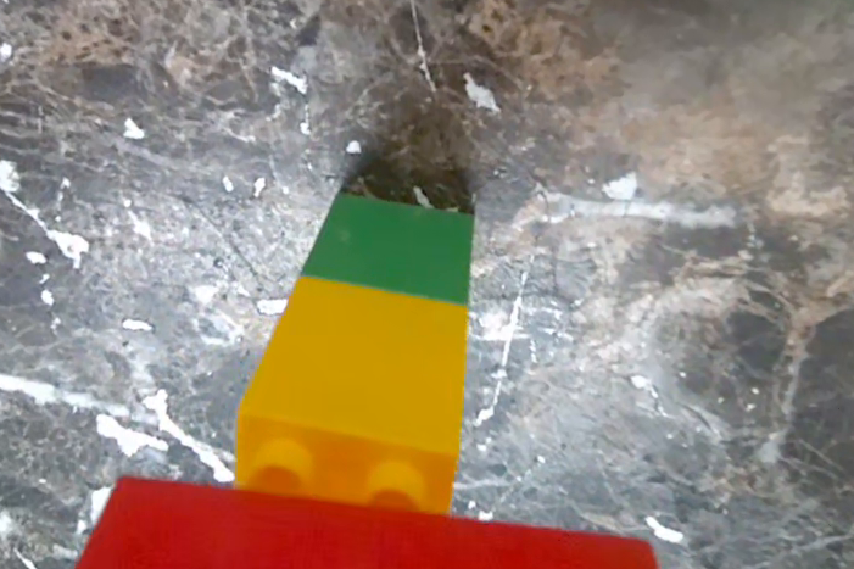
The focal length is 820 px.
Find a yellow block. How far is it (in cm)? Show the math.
Position in the image: (355, 400)
Edge pixels: (254, 380), (462, 407)
Apparent span = sqrt((462 - 254)**2 + (407 - 380)**2) = 210 px
Actual span ~ 3.2 cm
Distance = focal length * actual span / apparent span = 820 * 3.2 / 210 = 12.5 cm
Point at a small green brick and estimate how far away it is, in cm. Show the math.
Position in the image: (395, 247)
Edge pixels: (319, 232), (469, 260)
Apparent span = sqrt((469 - 319)**2 + (260 - 232)**2) = 153 px
Actual span ~ 3.1 cm
Distance = focal length * actual span / apparent span = 820 * 3.1 / 153 = 16.6 cm
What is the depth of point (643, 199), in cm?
17.6
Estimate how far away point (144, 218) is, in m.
0.20
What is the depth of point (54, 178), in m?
0.20
